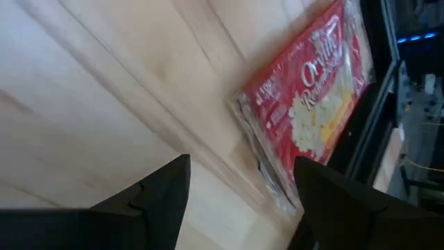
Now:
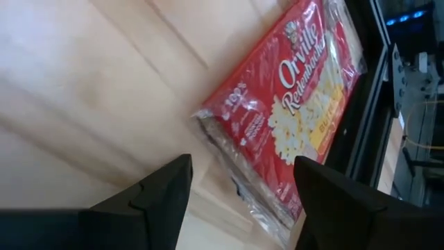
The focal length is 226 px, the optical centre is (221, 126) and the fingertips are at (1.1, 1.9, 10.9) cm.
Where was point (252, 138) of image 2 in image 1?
[275, 124]
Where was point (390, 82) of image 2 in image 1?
[395, 94]
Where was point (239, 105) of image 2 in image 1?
[269, 94]
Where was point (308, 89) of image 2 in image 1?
[323, 90]
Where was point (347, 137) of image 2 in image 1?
[351, 139]
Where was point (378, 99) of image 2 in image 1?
[382, 108]
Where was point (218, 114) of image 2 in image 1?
[253, 98]
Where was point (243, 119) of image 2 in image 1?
[271, 106]
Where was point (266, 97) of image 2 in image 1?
[289, 91]
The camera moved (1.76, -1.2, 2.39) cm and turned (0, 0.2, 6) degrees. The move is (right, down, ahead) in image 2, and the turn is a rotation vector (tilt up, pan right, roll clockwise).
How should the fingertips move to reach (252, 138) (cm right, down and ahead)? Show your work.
Same point in image 1: (275, 124)
Lens distortion: small
Without the rotation = (275, 124) rotated by (0, -0.2, -6) degrees = (274, 118)
Shift in x = 274 - 252 = 22 px
Pixels from centre = 274 - 221 = 53 px
Depth = (focal length · move right - pixels from centre · move ahead) / shift = (226 · 1.76 - 53 · 2.39) / 22 = (397.76 - 126.67) / 22 = 271.09 / 22 = 12.3 cm
Right of the camera = (x - centre x) · depth / focal length = (252 - 221) · 12.3 / 226 = 1.7 cm
Down from the camera = (y - centre y) · depth / focal length = (138 - 126) · 12.3 / 226 = 0.7 cm
Offset = (right, down, depth) - fingertips = (1.7, 0.7, 12.3) - (1.1, 1.9, 10.9) = (0.6, -1.2, 1.4) cm
If I closed now, would that point be between the fingertips? no
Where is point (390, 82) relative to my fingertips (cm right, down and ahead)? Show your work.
Same point in image 1: (395, 94)
Lens distortion: small
Without the rotation = (395, 94) rotated by (0, -0.2, -6) degrees = (389, 76)
Shift in y = 76 - 82 = -6 px, too small to triangulate
Estimated depth ≈ 24.9 cm
Right of the camera ≈ 18.8 cm
Down from the camera ≈ -4.9 cm
Offset = (right, down, depth) - fingertips = (18.8, -4.9, 24.9) - (1.1, 1.9, 10.9) = (17.7, -6.8, 14.0) cm
If I closed now, would that point be between the fingertips? no
